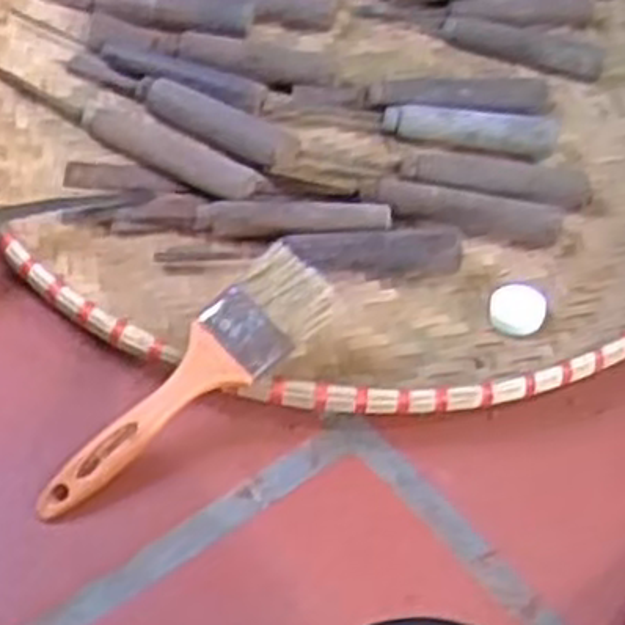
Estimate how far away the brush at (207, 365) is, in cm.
59.6
